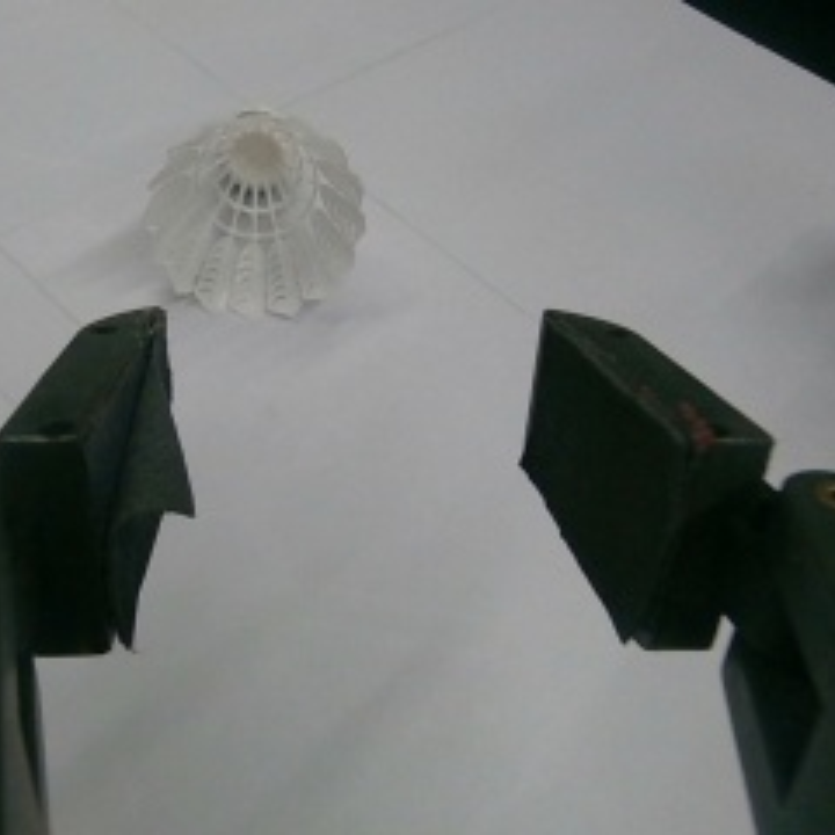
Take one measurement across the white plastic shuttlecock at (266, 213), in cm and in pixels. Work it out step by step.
Real size ≈ 6.2 cm
Edge pixels: (167, 268), (347, 169)
Size in pixels = √((347 − 167)² + (268 − 169)²) = 205 px
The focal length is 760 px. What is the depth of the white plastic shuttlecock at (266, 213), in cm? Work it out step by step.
Depth = focal length × real size / size in pixels = 760 × 6.2 / 205 = 23.0 cm
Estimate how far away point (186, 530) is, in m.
0.193
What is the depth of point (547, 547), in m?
0.210
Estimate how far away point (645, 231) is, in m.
0.299
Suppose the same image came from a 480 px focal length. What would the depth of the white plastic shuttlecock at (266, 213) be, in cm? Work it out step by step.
Depth = focal length × real size / size in pixels = 480 × 6.2 / 205 = 14.5 cm
